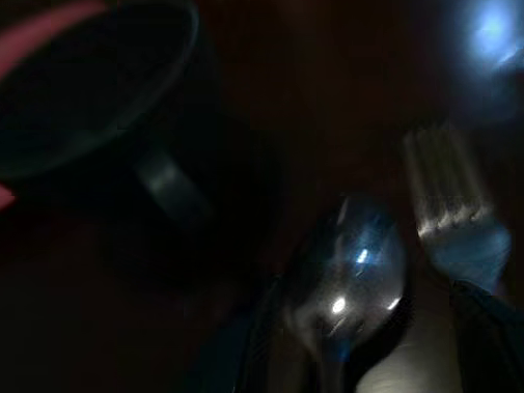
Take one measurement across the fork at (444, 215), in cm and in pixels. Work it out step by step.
True size ≈ 2.8 cm
Edges: (417, 228), (489, 195)
Apparent size = √((489 - 417)² + (228 - 195)²) = 79 px
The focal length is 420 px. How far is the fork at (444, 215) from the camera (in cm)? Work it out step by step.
Distance from the camera = focal length · true size / apparent size = 420 · 2.8 / 79 = 14.9 cm
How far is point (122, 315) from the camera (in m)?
0.163
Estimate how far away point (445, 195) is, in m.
0.151
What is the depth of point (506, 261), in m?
0.133
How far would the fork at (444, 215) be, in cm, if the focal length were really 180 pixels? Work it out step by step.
Distance from the camera = focal length · true size / apparent size = 180 · 2.8 / 79 = 6.4 cm
